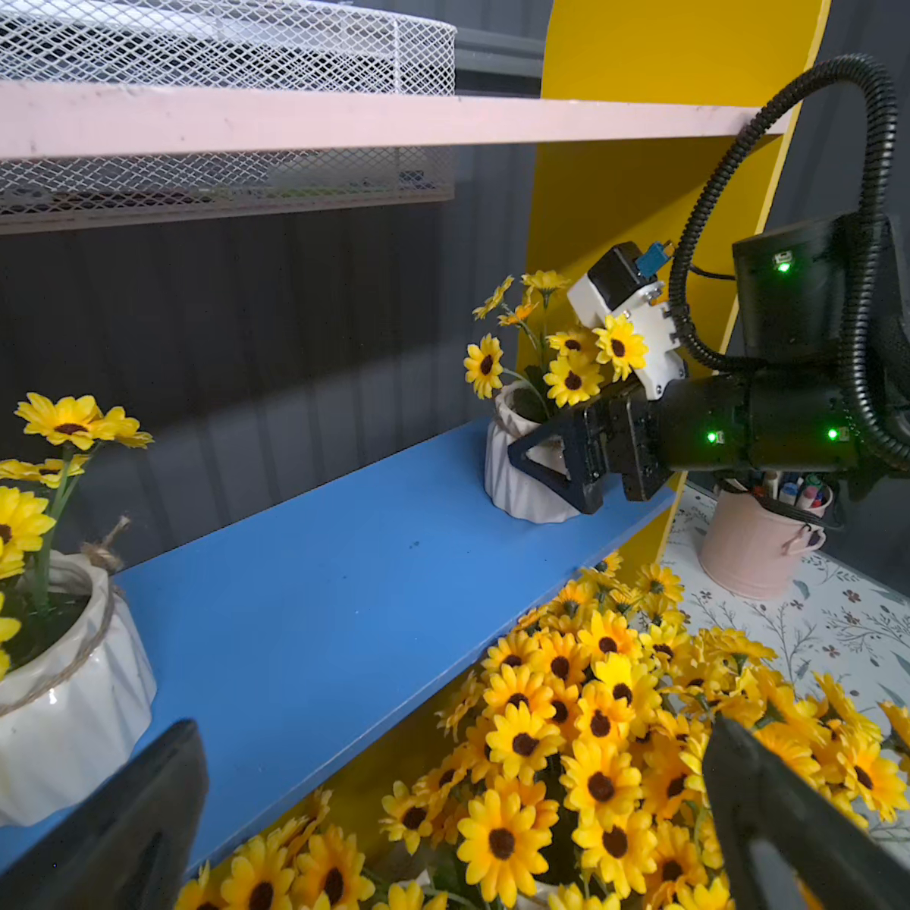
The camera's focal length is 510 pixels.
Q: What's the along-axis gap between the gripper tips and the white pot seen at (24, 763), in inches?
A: About 2.9 inches, forward only.
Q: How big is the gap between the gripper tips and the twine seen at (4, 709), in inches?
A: Around 8.4 inches, I'd say.
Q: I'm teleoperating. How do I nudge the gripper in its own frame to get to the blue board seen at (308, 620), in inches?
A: Move the gripper 3.6 inches left, 5.8 inches down and 7.2 inches forward.
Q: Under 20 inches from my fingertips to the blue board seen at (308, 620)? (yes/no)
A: yes
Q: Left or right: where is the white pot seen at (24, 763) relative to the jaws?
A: Left, no doubt.
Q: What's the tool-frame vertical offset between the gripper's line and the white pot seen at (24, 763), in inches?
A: Around 4.6 inches down, I think.
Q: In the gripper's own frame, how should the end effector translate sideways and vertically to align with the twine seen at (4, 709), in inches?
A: The in-plane displacement from the gripper axis to the twine seen at (4, 709) amounts to 7.0 inches left and 3.5 inches down.
